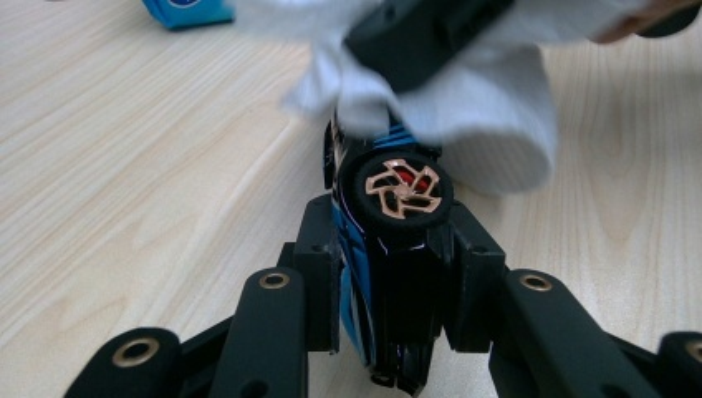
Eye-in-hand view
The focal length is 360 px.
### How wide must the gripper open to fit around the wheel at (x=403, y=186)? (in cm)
1.9 centimetres

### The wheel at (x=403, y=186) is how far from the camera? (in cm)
7.0 centimetres

